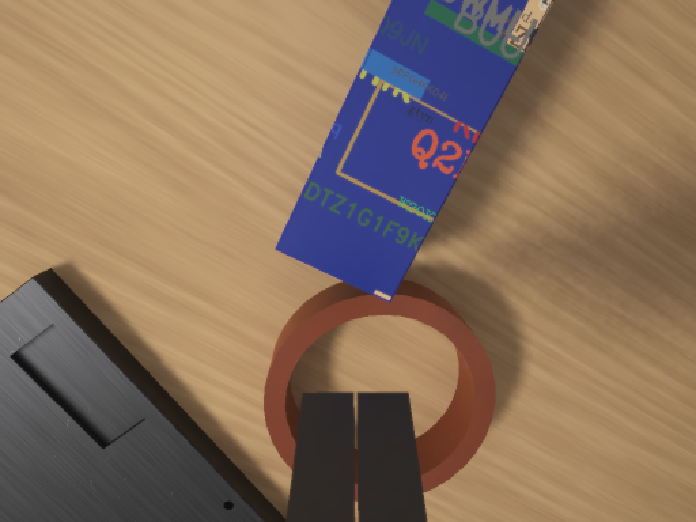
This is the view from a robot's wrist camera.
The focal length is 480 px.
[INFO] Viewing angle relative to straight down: 15 degrees
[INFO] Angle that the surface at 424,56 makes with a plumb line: 90 degrees
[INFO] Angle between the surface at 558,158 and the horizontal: 0 degrees
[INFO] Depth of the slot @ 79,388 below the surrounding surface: 0.003 meters
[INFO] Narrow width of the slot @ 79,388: 0.024 meters
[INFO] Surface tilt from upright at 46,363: 90 degrees
